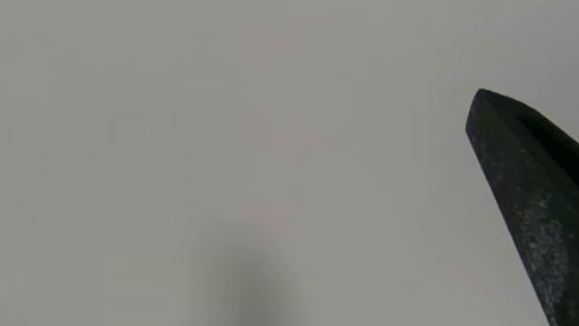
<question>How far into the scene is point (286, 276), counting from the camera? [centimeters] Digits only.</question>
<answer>20.0</answer>
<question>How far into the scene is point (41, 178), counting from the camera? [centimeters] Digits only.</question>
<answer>21.7</answer>
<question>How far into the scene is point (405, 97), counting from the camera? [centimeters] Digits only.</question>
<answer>24.6</answer>
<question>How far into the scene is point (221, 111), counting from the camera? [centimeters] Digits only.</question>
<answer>23.8</answer>
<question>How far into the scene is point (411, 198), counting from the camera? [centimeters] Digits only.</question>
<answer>21.9</answer>
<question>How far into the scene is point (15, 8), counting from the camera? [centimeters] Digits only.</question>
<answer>27.0</answer>
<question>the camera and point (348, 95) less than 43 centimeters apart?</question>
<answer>Yep</answer>
